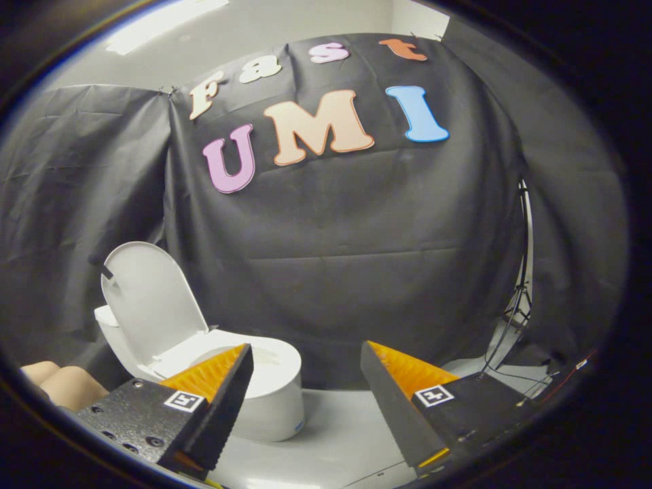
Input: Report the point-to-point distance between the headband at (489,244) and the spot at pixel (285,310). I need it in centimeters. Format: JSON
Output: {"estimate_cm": null}
Input: The spot at pixel (225,130) to the spot at pixel (455,125), how far, in centimeters? Format: JSON
Output: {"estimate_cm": 91.8}
Input: Estimate the real-world distance between the spot at pixel (222,255) and the spot at pixel (394,278). I need it in centimeters. Format: JSON
Output: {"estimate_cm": 68.8}
Input: Locate a black cloth wall and estimate the distance from the camera (centimeters). Format: JSON
Output: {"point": [345, 238], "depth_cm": 70.5}
